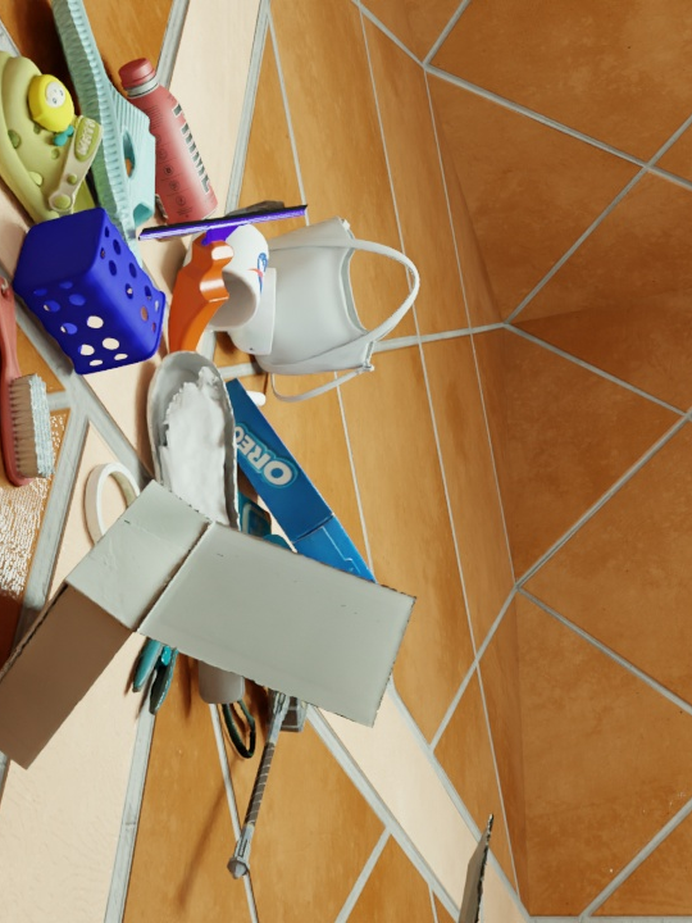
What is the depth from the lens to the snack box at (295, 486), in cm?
130.3
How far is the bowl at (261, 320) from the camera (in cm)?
141.0
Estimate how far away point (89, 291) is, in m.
0.97
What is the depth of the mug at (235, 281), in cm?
132.3
